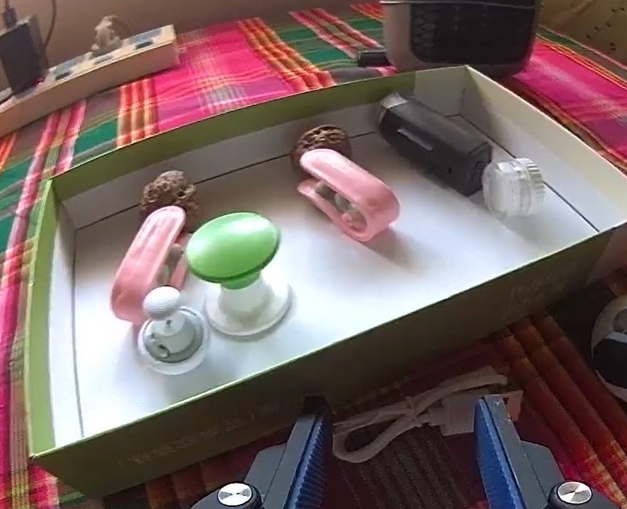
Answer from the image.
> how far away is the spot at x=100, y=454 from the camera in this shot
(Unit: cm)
The spot at x=100, y=454 sits about 11 cm away.
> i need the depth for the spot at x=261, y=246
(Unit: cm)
Close to 15 cm.
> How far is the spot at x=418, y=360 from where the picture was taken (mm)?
136 mm or so.
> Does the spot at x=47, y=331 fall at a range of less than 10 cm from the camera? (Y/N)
N
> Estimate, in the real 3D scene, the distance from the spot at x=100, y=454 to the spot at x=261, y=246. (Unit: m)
That's roughly 0.08 m.
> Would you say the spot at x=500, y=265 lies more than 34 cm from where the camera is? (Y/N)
N
